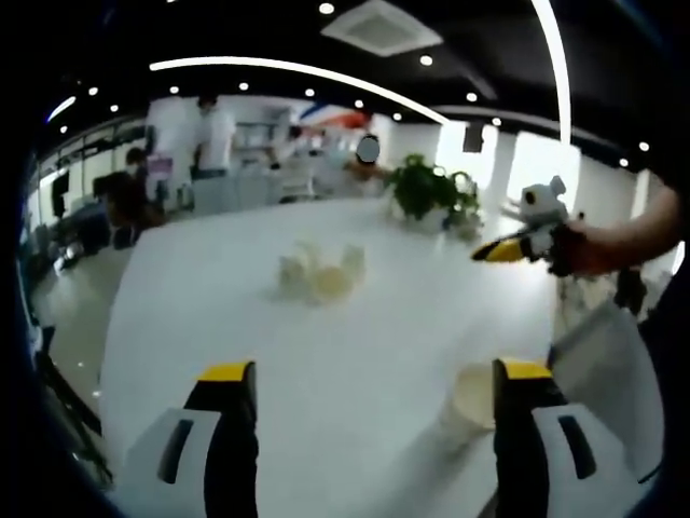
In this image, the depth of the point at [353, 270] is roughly 46.8cm.
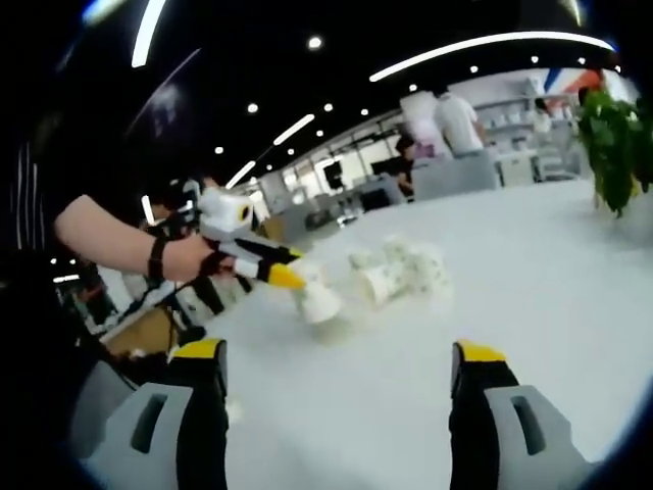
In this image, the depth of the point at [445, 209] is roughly 77.9cm.
